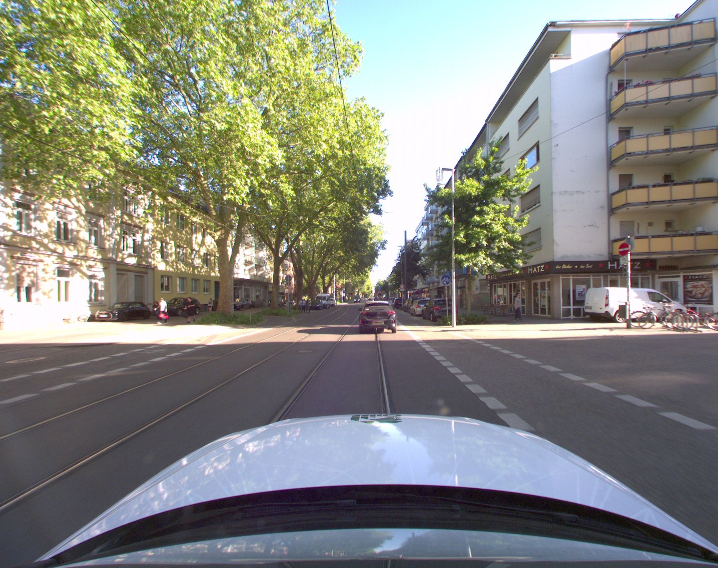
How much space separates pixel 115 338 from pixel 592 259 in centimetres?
2516

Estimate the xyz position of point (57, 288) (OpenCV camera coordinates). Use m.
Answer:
(-20.23, 0.34, 21.70)

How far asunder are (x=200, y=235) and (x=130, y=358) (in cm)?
3344

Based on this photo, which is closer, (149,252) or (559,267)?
(559,267)

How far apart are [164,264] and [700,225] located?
137 feet

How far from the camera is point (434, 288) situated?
2109 inches

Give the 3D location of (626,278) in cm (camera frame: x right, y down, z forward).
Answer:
(1723, -35, 1904)

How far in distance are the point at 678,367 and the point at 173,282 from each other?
3801 cm

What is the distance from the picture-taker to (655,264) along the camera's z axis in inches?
674

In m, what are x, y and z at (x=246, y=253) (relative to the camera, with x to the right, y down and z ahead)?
(-19.56, -5.20, 55.45)

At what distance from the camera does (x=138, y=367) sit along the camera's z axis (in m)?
7.84

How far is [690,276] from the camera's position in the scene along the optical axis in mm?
15778

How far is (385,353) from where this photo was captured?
8.55 metres

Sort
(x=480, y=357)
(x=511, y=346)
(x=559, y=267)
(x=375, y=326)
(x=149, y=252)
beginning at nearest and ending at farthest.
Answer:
(x=480, y=357)
(x=511, y=346)
(x=375, y=326)
(x=559, y=267)
(x=149, y=252)

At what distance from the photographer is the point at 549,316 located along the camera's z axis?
18.1m

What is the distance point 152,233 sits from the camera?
3090 cm

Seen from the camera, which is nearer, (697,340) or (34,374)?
(34,374)

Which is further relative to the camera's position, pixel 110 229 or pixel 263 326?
pixel 110 229

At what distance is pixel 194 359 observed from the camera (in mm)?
8594

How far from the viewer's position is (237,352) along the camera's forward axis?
952 cm

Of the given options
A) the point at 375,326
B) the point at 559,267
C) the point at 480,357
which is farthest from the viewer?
the point at 559,267

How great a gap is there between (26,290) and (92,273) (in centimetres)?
469

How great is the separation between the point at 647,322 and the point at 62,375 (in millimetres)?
20274
